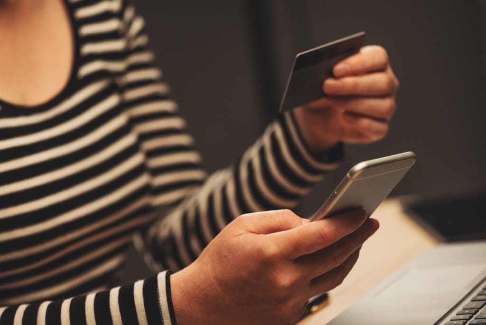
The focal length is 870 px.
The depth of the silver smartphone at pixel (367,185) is 59.3 cm.
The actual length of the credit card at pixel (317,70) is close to 10.0 cm.
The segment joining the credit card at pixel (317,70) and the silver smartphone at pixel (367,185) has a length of 18.8 cm.
